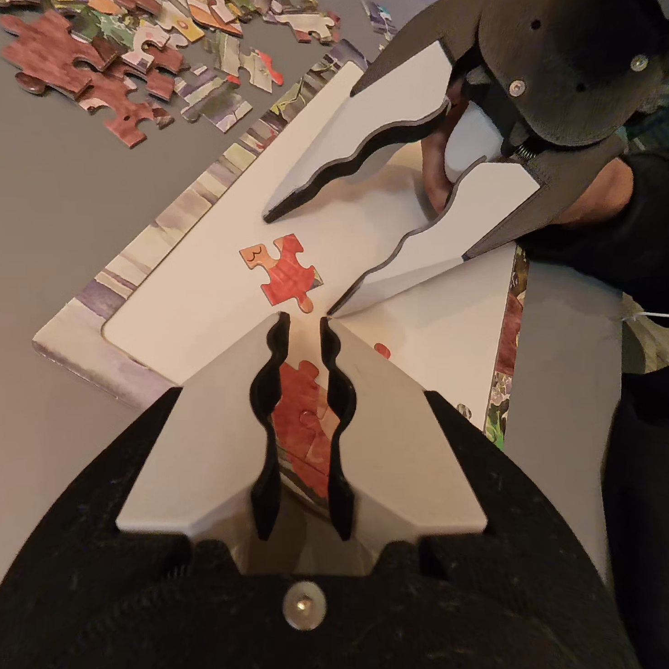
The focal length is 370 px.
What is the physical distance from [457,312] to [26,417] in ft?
0.73

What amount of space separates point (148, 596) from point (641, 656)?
27.5cm

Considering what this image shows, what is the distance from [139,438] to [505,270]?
28.1 centimetres

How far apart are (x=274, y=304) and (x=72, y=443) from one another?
0.10 m

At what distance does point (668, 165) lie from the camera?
11.29 inches

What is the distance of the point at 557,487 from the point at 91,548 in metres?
0.26

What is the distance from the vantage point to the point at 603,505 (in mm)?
248

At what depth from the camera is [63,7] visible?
0.547 ft

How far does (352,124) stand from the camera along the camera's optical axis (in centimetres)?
16.5

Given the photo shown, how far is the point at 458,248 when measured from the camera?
6.43 inches

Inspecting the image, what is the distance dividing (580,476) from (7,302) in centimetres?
31.6

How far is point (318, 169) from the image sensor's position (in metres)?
0.17

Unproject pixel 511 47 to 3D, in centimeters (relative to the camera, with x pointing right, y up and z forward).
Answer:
(6.8, 11.0, 15.5)

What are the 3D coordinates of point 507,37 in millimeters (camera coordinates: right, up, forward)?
(66, 114, 155)

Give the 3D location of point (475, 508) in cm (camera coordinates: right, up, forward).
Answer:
(2.5, -3.2, 6.7)

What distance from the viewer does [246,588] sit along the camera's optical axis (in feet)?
0.16

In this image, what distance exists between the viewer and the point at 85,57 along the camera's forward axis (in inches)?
6.23

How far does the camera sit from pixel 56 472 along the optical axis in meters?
0.11
